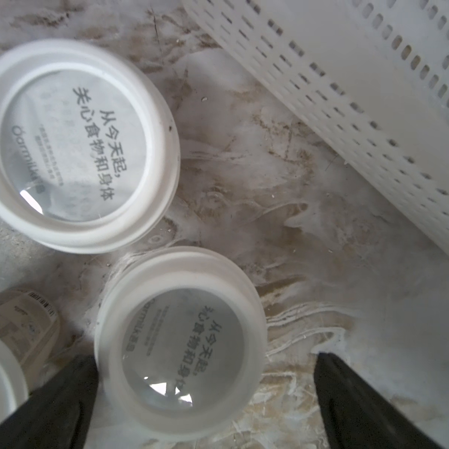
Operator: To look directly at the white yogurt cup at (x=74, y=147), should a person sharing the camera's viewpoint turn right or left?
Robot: left
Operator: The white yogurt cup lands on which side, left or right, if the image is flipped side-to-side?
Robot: right
